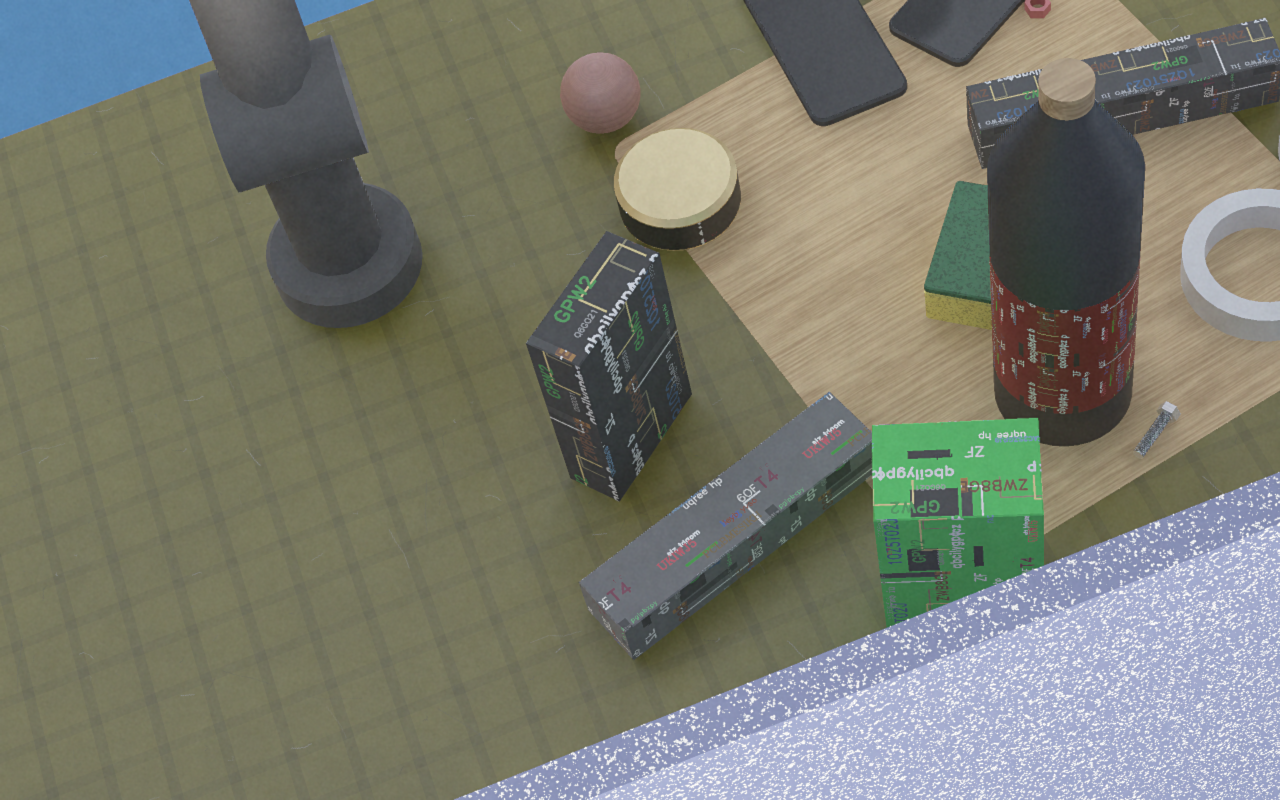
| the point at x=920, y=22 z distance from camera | 1.7 m |
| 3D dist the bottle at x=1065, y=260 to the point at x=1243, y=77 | 0.3 m |
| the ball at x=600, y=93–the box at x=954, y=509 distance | 0.5 m |
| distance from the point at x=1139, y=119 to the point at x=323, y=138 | 0.6 m |
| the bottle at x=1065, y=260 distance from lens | 1.4 m |
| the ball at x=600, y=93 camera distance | 1.7 m |
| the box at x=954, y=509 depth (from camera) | 1.3 m |
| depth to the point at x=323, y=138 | 1.5 m |
